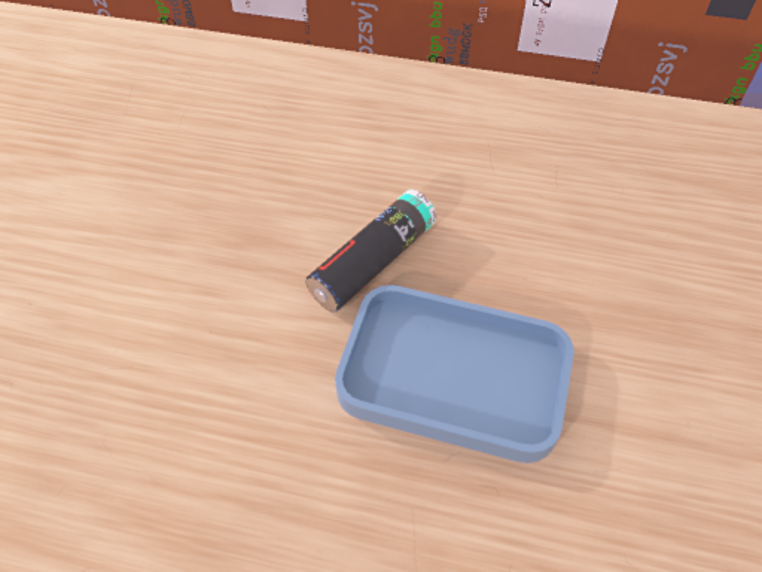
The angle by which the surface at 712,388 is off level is 0 degrees.
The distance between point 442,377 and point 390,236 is 7 cm.
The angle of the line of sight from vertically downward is 35 degrees.
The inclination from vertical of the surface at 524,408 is 90 degrees.
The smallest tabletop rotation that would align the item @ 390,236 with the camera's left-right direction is 48 degrees.
